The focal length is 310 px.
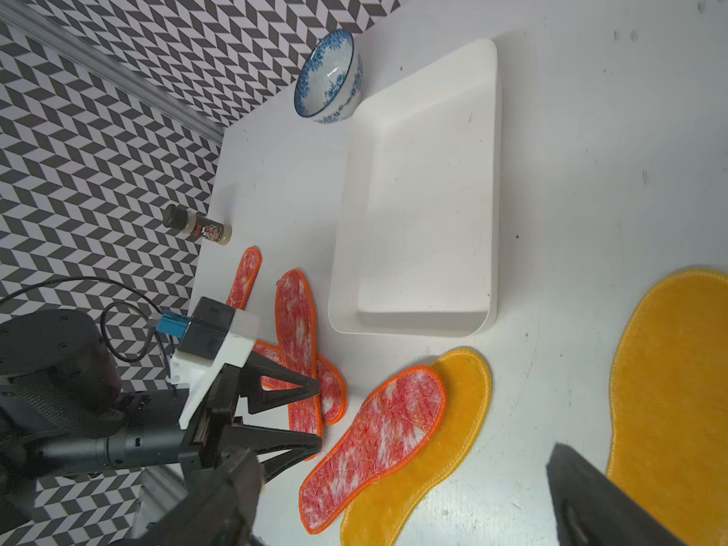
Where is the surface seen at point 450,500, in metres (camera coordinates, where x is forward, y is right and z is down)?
(0.248, 0.074, 0.180)

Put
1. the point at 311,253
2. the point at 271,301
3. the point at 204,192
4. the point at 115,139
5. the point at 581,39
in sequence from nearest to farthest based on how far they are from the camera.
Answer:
1. the point at 581,39
2. the point at 311,253
3. the point at 271,301
4. the point at 115,139
5. the point at 204,192

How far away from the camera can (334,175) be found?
1.482 feet

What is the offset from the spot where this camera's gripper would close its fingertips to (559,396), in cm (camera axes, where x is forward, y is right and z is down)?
(12.4, 14.0, 3.2)

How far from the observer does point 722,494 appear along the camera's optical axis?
15.3cm

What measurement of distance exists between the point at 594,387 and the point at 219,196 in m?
0.722

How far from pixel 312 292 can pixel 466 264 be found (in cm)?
22.1

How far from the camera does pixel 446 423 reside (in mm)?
265

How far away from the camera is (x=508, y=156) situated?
0.287 meters

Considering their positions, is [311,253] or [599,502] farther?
[311,253]

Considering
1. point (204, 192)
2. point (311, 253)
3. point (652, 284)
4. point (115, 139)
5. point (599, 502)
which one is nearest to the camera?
point (599, 502)

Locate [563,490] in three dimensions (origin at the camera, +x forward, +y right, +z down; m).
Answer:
(0.072, 0.050, 0.051)

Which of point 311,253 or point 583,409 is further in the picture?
point 311,253

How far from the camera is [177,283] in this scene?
724mm

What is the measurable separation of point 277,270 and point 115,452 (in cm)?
28.9

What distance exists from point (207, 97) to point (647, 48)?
2.493 ft

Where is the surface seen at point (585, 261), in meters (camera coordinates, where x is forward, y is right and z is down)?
(0.227, 0.171, -0.008)

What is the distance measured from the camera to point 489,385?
248 mm

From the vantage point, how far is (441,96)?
13.68 inches

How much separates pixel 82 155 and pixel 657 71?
2.782 feet

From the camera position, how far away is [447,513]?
0.248 meters

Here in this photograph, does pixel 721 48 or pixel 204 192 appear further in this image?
pixel 204 192

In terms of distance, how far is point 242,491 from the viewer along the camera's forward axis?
8.9 cm

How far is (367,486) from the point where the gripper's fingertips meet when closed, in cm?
25.5

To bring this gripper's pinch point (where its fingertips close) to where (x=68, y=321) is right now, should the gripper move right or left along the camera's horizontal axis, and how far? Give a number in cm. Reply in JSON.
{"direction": "left", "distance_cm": 21.1}

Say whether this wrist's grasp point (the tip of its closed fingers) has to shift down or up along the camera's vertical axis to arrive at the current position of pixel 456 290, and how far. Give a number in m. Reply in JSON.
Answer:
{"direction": "up", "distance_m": 0.038}

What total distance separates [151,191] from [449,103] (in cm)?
66.0
